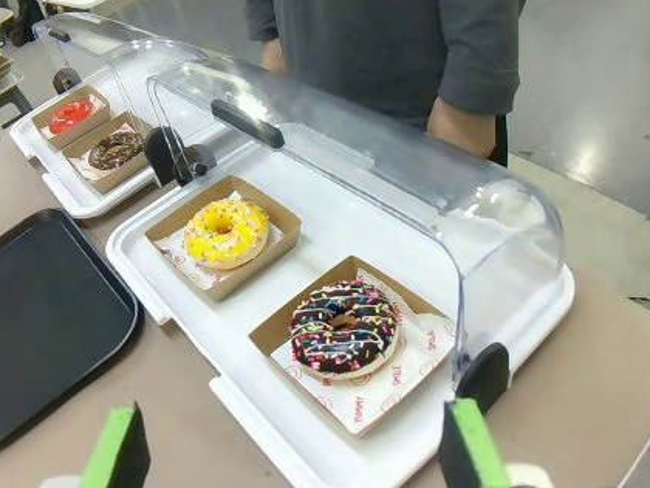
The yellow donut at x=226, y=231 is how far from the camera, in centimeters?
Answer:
59.6 cm
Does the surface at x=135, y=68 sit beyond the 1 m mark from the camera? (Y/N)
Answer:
N
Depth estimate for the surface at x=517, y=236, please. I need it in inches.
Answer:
13.6 in
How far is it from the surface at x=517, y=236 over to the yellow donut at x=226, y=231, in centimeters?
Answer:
34.0 cm
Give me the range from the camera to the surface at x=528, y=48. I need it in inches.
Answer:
93.0 in
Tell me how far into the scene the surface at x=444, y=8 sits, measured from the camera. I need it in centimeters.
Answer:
54.1 cm
